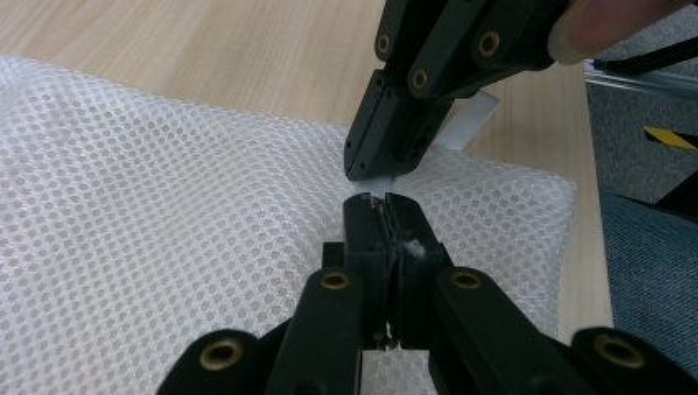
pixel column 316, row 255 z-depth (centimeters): 12.2
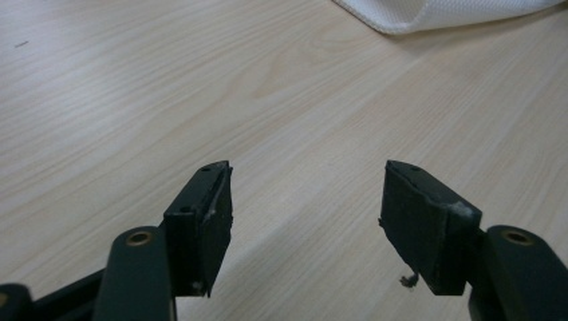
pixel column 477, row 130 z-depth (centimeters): 19.9
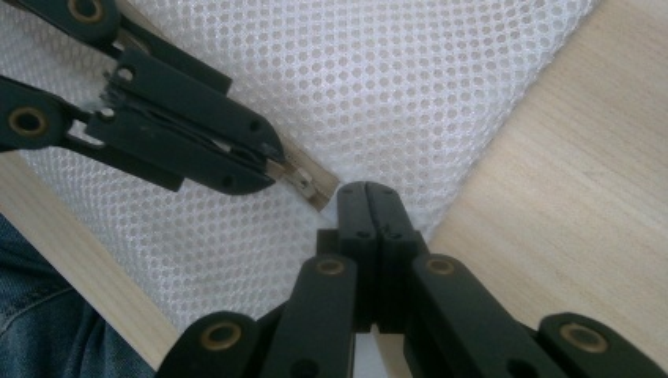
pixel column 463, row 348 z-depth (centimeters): 4.6
